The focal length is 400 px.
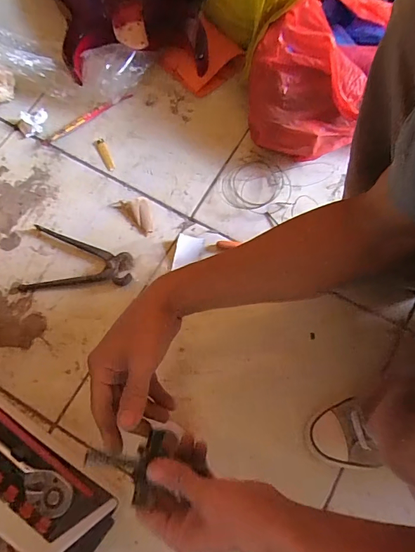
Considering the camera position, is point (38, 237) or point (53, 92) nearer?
point (38, 237)

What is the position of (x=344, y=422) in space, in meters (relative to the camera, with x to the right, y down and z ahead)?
(0.193, 0.207, 0.566)

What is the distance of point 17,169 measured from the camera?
75.4 cm

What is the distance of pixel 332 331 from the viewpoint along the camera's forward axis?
681 millimetres

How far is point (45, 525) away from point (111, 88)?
71.2 centimetres

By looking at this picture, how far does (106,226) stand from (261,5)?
0.450 metres

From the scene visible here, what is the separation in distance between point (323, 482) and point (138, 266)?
0.439 metres

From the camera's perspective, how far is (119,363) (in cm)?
38.9

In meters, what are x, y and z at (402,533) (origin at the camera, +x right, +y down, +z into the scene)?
(0.178, 0.235, 0.365)

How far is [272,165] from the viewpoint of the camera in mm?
735

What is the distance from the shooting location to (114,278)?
67.3 cm

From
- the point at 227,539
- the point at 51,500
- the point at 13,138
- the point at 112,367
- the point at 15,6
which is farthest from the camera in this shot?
the point at 15,6

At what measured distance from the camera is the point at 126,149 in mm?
762

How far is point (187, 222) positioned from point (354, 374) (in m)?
0.384

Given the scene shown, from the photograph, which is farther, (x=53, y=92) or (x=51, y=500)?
(x=53, y=92)

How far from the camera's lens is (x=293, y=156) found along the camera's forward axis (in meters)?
0.726

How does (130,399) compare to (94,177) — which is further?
(94,177)

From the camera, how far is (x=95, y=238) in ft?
2.301

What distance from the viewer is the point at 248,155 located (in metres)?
0.746

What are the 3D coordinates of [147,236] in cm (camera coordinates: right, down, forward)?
(-10.7, -7.1, 71.0)

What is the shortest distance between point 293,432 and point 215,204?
0.402 m

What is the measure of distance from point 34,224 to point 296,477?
0.594m

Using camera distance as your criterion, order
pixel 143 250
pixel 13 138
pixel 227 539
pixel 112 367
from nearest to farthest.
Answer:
pixel 227 539
pixel 112 367
pixel 143 250
pixel 13 138
